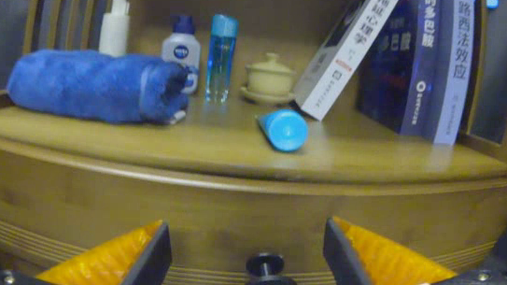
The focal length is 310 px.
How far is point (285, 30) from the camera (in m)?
0.530
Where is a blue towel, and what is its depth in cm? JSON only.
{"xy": [84, 85], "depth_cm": 23.3}
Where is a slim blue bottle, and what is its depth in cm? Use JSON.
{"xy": [221, 48], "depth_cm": 44.5}
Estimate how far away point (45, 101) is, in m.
0.231
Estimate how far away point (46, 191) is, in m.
0.175
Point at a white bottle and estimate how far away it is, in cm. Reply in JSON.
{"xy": [180, 45], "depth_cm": 44.9}
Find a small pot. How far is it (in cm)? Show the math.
Position in the image: (271, 78)
Endpoints: (247, 74), (294, 74)
Size in pixels = 294 - 247 = 47 px
Real size ≈ 6.8 cm
Depth = focal length * real size / size in pixels = 310 * 6.8 / 47 = 44.9 cm
